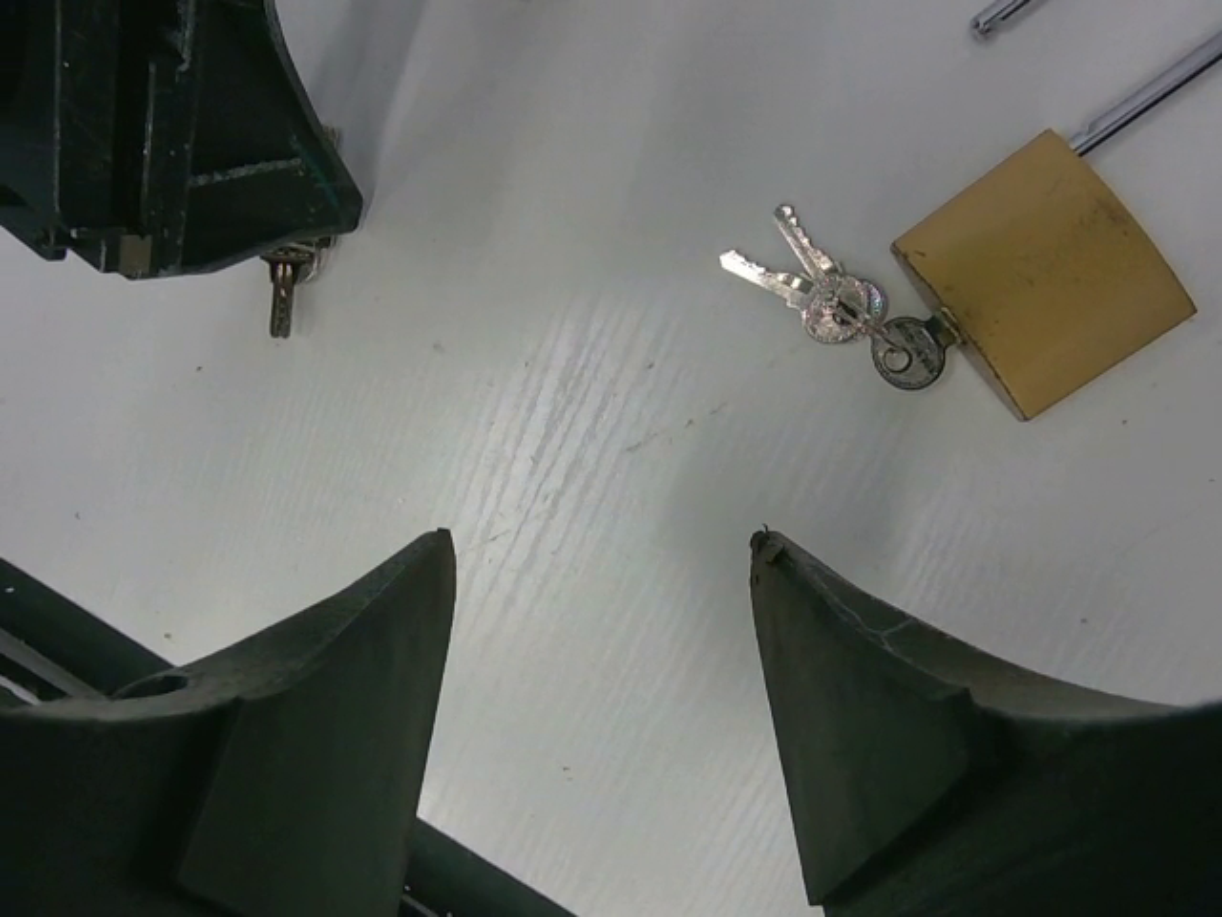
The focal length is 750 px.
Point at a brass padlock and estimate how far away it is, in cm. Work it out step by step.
Position in the image: (1041, 268)
Opposite edges: (1051, 132), (1175, 325)
Size in the image = √((1175 - 1051)² + (325 - 132)²) = 229 px
Physical size ≈ 5.5 cm
Distance = focal length × physical size / size in the image = 750 × 5.5 / 229 = 18.0 cm
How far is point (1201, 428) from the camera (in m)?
0.186
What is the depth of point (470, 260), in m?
0.234
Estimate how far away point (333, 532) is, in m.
0.254
